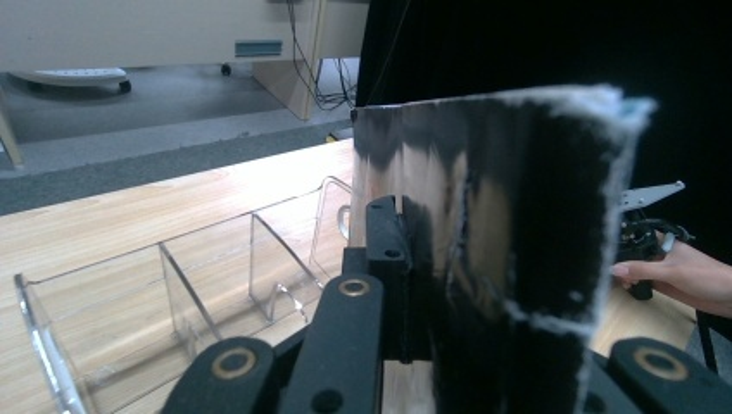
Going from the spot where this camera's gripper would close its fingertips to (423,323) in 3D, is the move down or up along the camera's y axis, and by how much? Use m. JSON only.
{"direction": "down", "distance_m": 0.018}

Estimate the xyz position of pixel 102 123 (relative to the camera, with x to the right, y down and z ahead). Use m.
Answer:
(-1.119, -0.355, 1.574)

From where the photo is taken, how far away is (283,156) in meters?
0.63

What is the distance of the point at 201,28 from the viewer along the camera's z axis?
1.42 metres

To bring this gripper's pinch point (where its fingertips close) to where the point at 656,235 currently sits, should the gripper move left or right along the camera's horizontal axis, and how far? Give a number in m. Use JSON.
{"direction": "right", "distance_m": 0.383}

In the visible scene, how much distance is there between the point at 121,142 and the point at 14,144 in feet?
1.05

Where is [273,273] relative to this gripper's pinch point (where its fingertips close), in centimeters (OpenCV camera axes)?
(-9.5, 5.4, 23.1)

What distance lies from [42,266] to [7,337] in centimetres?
8.1

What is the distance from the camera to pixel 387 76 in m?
1.67

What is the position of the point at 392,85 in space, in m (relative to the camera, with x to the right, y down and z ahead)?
(0.120, -0.564, 1.734)

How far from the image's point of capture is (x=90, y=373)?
1.045 feet

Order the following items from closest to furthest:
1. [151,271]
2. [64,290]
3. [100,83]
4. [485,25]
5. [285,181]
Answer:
[64,290] < [151,271] < [285,181] < [485,25] < [100,83]

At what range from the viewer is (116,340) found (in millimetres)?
339

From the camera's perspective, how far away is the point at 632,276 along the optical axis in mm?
495

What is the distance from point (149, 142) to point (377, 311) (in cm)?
175.6

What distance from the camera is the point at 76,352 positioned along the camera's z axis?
1.014 feet

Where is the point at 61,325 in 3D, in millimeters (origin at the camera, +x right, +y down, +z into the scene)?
(-239, 93, 291)

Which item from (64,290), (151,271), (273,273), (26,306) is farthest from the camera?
(273,273)

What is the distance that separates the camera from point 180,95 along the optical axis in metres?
1.89

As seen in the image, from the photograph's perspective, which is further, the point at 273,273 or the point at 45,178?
the point at 45,178

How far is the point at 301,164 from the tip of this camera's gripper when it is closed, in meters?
0.53

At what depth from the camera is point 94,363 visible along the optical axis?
1.055ft

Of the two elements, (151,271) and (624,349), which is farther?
(151,271)

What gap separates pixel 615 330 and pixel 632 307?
6.8cm

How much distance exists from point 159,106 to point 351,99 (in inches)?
38.79

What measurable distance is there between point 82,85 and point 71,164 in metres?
0.51

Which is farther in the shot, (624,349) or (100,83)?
(100,83)
